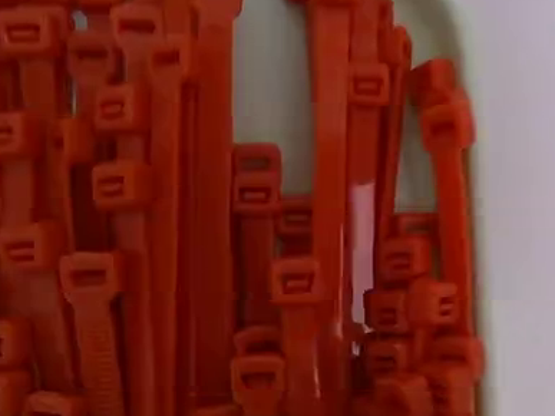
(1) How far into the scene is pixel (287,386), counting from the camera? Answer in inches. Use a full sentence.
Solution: Pixel (287,386) sits 3.8 in from the camera.
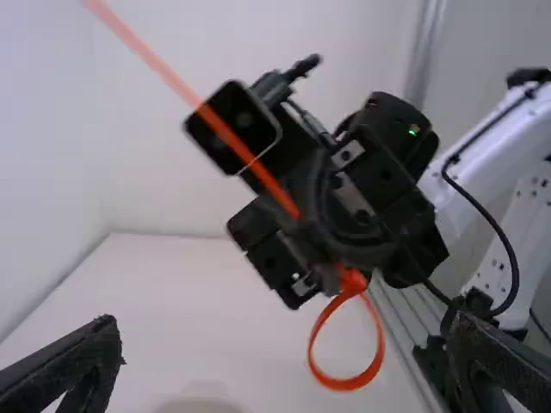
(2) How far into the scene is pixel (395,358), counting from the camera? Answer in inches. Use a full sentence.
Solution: Pixel (395,358) sits 23.7 in from the camera.
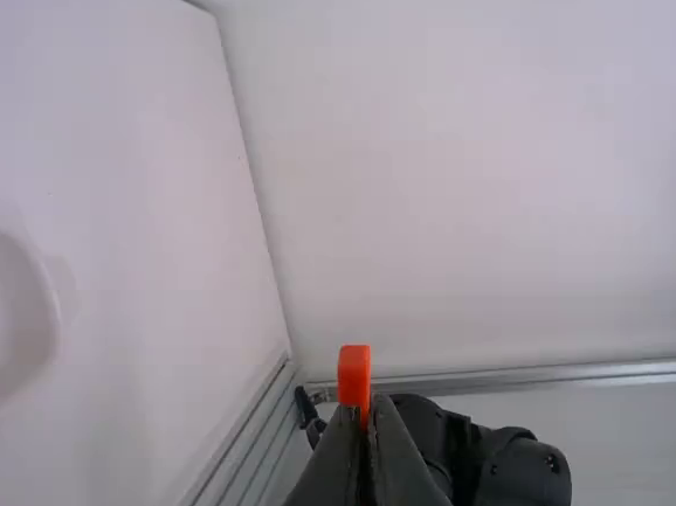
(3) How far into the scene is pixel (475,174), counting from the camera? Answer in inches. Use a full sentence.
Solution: Pixel (475,174) sits 32.8 in from the camera.
